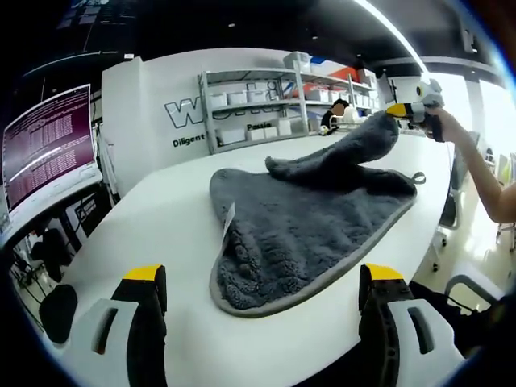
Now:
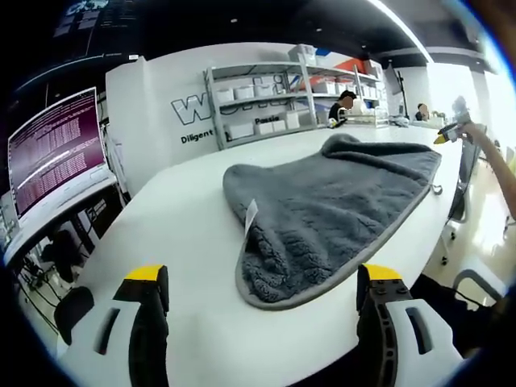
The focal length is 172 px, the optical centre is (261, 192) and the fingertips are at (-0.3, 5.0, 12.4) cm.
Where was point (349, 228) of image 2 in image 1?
[331, 235]
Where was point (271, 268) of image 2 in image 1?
[245, 273]
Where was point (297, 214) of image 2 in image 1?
[279, 220]
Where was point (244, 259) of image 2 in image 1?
[220, 263]
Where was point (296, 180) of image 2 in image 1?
[282, 185]
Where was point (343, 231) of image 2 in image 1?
[325, 239]
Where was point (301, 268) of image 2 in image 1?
[276, 276]
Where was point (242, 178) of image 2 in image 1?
[229, 182]
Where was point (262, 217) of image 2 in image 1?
[243, 221]
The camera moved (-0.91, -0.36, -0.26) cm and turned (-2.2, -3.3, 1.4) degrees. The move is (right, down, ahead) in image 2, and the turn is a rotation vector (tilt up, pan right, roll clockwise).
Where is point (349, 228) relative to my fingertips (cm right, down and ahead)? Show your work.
Same point in image 1: (331, 235)
Lens distortion: too large to triangulate
Depth ≈ 16.5 cm
Right of the camera ≈ 9.5 cm
Down from the camera ≈ 3.9 cm
Offset = (right, down, depth) - fingertips = (9.5, 3.9, 16.5) - (-0.3, 5.0, 12.4) = (9.8, -1.1, 4.1) cm
Between the fingers? no
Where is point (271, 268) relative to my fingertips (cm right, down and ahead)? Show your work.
Same point in image 1: (245, 273)
Lens distortion: too large to triangulate
Depth ≈ 13.4 cm
Right of the camera ≈ 0.8 cm
Down from the camera ≈ 6.3 cm
Offset = (right, down, depth) - fingertips = (0.8, 6.3, 13.4) - (-0.3, 5.0, 12.4) = (1.1, 1.3, 1.0) cm
Between the fingers? maybe
